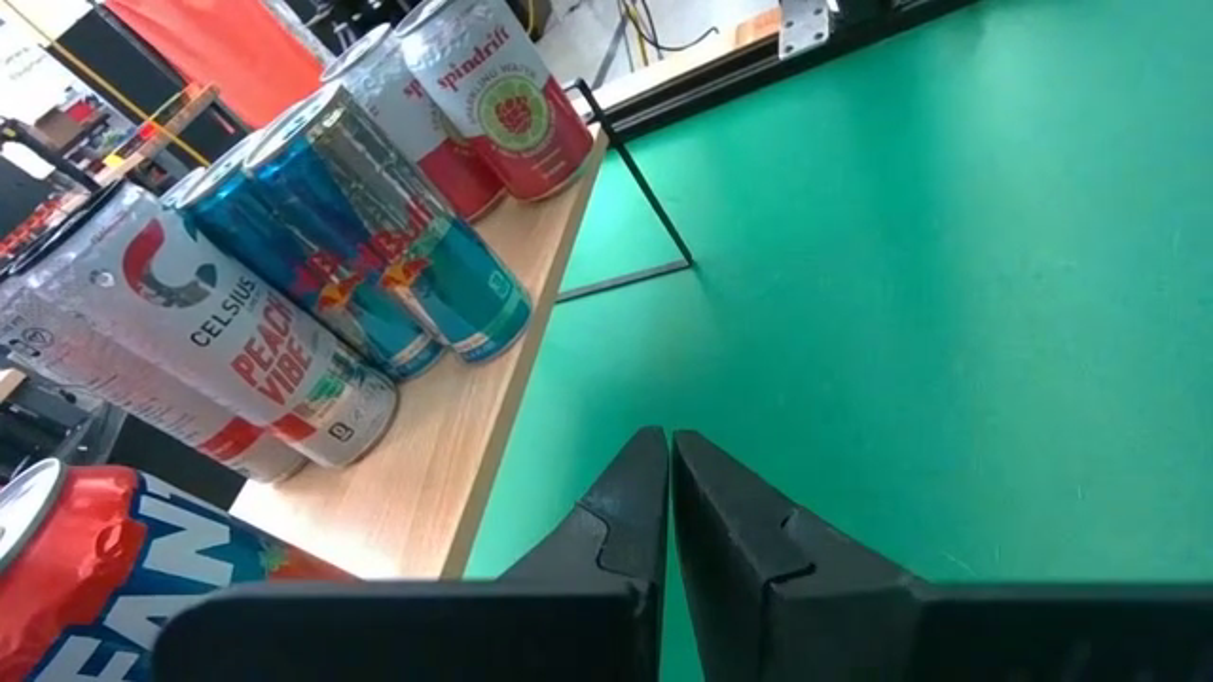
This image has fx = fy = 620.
the pink-labelled can located at (474, 59)/the silver-and-blue beverage can located at (361, 207) closer to camera: silver-and-blue beverage can
true width of the white can located at (133, 273) (centimeters): 5.4
distance camera to the white can located at (133, 273) (centimeters): 23.3
